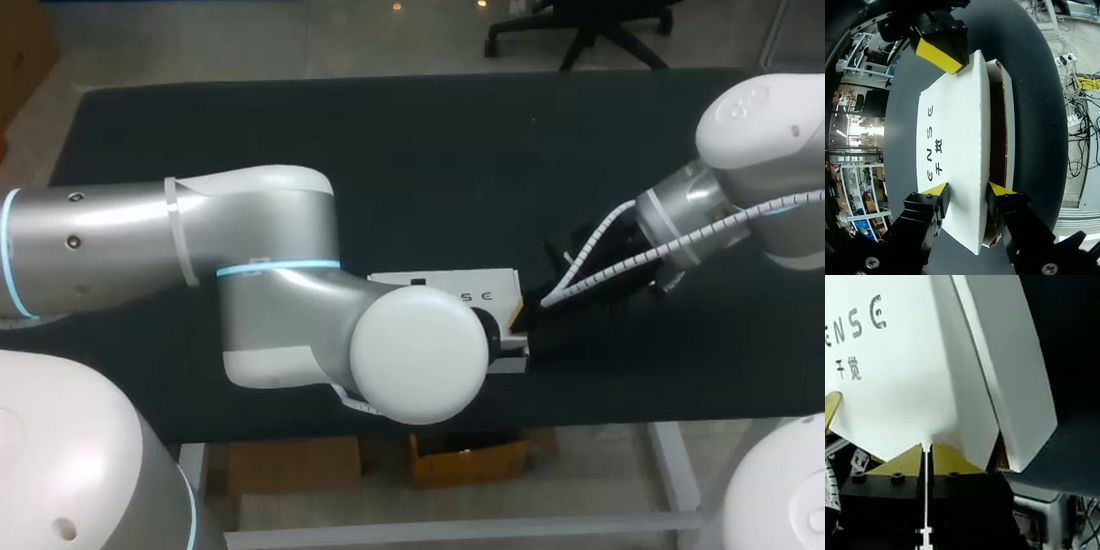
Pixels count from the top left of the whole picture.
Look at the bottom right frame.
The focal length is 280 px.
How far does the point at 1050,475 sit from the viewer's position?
0.166 meters

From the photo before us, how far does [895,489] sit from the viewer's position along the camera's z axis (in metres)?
0.077

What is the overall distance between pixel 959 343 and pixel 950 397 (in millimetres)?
19

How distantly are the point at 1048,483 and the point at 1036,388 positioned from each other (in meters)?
0.080

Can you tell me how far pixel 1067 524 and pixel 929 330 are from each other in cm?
111.1

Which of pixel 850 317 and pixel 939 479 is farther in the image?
pixel 850 317

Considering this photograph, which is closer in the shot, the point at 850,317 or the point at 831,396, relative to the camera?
the point at 850,317

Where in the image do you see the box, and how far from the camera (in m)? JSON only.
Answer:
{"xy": [900, 324], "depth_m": 0.100}

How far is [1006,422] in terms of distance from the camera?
4.17 inches

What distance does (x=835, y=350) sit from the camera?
15.6cm

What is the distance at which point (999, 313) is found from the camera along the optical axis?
0.328 feet

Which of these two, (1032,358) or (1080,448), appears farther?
(1080,448)

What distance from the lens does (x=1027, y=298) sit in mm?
116

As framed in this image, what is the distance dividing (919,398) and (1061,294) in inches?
2.93

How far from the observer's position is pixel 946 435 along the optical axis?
0.108 m

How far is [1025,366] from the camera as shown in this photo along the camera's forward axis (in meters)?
0.115

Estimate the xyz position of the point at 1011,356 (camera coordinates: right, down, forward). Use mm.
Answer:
(20, -21, 106)

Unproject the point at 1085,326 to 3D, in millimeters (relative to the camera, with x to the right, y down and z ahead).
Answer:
(53, -34, 106)
